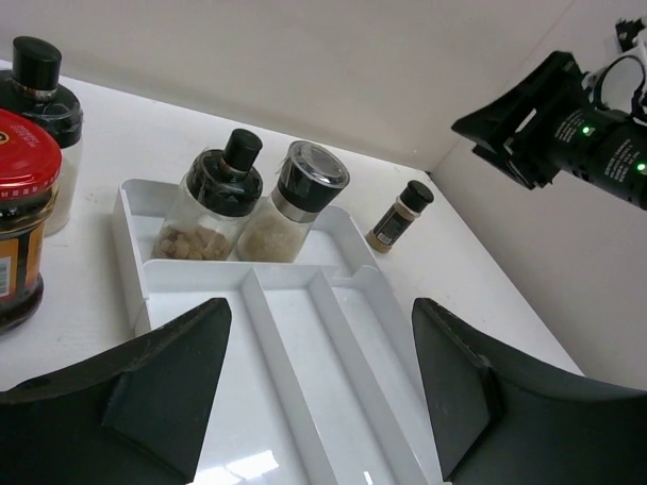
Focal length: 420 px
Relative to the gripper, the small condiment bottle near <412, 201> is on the right.
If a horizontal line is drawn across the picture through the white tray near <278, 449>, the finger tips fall above it.
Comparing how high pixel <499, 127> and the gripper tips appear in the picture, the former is higher.
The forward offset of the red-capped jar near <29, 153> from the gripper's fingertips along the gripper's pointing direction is 9.2 cm.
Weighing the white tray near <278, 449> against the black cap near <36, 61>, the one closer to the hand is the white tray.
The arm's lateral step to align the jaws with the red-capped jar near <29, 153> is 14.9 cm to the left.
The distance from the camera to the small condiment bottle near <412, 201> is 53.6 cm.
